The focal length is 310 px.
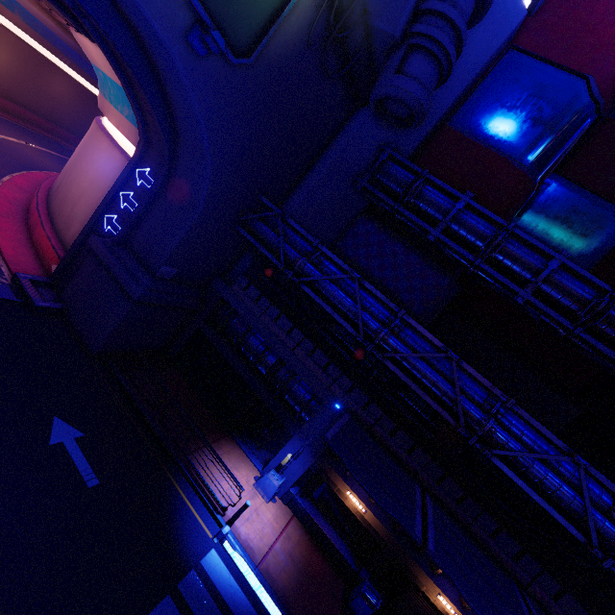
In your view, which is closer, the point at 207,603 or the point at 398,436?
the point at 207,603

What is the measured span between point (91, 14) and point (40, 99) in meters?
42.1

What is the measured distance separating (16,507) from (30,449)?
6.03ft

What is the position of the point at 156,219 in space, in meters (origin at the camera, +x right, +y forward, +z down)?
(-7.12, 14.47, -4.14)

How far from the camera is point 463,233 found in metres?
15.8

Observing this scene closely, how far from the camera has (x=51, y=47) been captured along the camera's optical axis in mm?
34250

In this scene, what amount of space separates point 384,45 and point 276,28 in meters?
5.85

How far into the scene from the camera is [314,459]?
14555 mm

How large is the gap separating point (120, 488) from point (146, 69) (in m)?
14.7

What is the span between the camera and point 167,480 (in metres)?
11.9

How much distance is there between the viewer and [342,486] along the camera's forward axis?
14016mm

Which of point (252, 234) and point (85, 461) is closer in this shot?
point (85, 461)

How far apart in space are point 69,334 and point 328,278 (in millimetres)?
12424

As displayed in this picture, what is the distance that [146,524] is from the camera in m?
10.1

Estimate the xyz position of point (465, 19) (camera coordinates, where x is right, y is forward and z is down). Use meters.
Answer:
(6.41, 12.46, -11.66)

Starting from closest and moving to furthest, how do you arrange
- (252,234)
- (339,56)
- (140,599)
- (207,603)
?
(140,599)
(207,603)
(339,56)
(252,234)

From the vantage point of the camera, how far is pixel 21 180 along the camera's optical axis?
23812 mm

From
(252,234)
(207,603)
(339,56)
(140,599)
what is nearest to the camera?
(140,599)

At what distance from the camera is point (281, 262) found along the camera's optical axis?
51.7 feet

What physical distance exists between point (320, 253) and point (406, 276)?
5.53m

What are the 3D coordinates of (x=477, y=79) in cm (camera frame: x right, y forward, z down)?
(981, 1778, -1320)

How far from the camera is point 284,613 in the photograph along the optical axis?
418 inches
